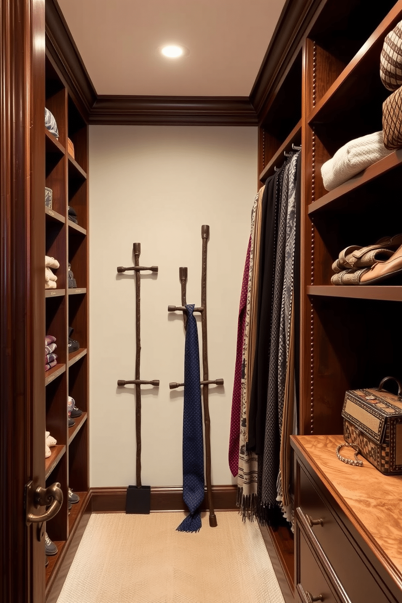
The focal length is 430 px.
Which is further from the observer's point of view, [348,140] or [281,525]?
[281,525]

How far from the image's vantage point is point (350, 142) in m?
1.11

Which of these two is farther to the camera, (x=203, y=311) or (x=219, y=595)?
(x=203, y=311)

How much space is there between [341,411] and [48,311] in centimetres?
140

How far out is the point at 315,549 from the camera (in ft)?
4.03

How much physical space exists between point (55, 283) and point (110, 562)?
4.50 feet

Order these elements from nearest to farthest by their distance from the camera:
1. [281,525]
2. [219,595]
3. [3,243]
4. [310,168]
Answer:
[3,243]
[310,168]
[219,595]
[281,525]

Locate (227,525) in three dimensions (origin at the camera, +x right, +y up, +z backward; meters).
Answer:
(0.15, -1.27, -2.41)

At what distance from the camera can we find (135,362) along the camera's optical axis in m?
2.55

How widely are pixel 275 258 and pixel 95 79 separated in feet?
4.44

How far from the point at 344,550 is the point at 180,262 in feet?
5.96

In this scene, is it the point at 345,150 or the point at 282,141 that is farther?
the point at 282,141

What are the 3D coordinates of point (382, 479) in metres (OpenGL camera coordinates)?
(0.48, -0.47, -1.12)

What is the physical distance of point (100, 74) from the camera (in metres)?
2.16

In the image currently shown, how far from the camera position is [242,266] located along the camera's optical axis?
259 cm

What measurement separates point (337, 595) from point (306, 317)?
31.8 inches

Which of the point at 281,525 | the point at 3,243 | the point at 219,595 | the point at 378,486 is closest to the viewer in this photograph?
the point at 3,243

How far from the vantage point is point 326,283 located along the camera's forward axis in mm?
1516

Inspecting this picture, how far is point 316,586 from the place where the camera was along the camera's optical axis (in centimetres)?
123

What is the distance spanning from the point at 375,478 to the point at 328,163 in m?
0.91

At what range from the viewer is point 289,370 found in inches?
62.4

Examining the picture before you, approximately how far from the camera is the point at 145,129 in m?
2.54

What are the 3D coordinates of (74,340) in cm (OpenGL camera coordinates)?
(-73, -22, -245)
